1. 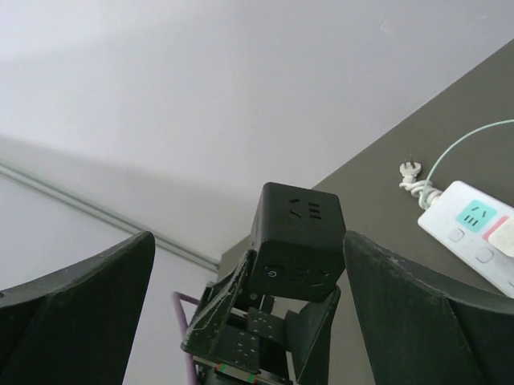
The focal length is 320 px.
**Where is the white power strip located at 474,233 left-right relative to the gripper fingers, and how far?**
My estimate is 10.3 inches right.

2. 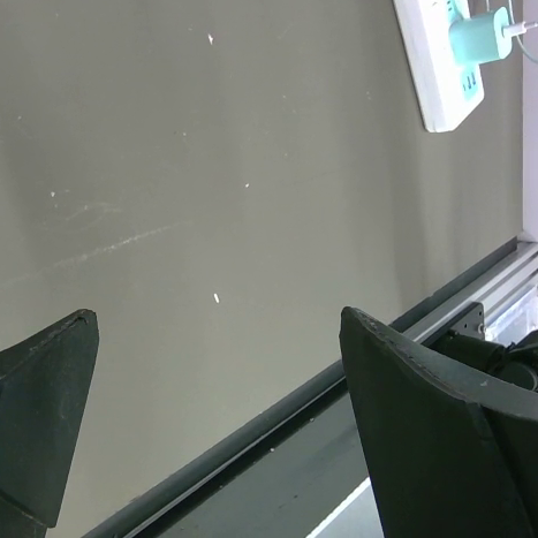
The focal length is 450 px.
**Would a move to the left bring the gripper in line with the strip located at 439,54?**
no

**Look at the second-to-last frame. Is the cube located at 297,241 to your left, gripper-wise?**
no

